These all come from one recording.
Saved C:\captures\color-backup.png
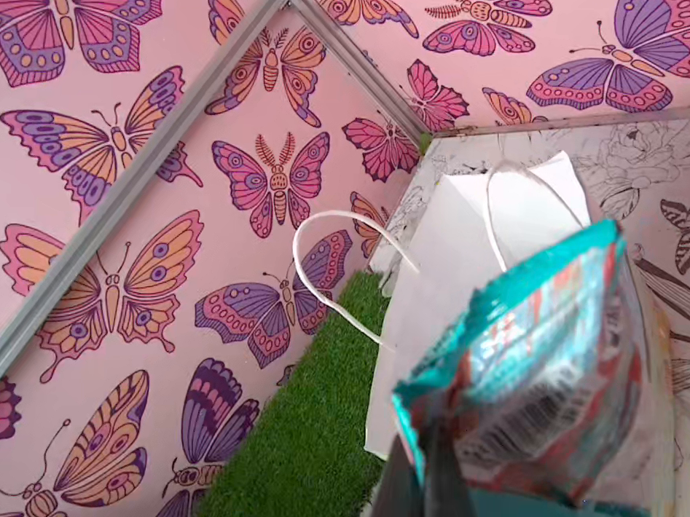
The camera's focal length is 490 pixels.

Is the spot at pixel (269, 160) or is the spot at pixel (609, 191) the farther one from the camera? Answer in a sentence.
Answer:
From the camera's viewpoint, the farther of the spot at pixel (269, 160) and the spot at pixel (609, 191) is the spot at pixel (269, 160).
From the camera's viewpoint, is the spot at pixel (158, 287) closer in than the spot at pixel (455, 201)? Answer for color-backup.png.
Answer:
no
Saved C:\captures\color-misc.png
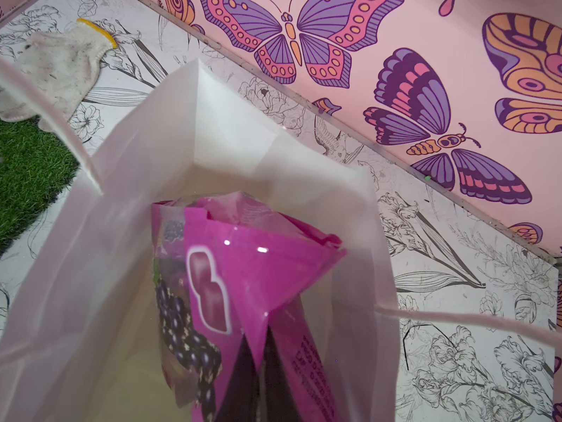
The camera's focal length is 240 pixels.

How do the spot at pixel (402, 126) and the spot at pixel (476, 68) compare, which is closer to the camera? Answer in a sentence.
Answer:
In this photo, of the spot at pixel (402, 126) and the spot at pixel (476, 68), the one closer to the camera is the spot at pixel (476, 68).
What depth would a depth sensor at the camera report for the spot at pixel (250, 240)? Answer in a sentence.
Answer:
The camera is separated from the spot at pixel (250, 240) by 7.5 centimeters.
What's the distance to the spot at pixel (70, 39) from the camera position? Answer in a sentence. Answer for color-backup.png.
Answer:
From the look of it, the spot at pixel (70, 39) is 68.5 centimeters from the camera.
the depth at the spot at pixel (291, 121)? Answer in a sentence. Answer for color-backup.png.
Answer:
Along the camera's viewing axis, the spot at pixel (291, 121) is 86.2 centimeters out.
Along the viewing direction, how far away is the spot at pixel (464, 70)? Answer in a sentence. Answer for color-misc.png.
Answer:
The spot at pixel (464, 70) is at a depth of 36.3 centimeters.
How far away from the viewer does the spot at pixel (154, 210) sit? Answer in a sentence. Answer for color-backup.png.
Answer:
The spot at pixel (154, 210) is at a depth of 76.7 centimeters.
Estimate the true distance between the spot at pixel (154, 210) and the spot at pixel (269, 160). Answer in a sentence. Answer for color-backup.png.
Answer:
A string stretched from the spot at pixel (154, 210) to the spot at pixel (269, 160) would measure 19.2 centimeters.
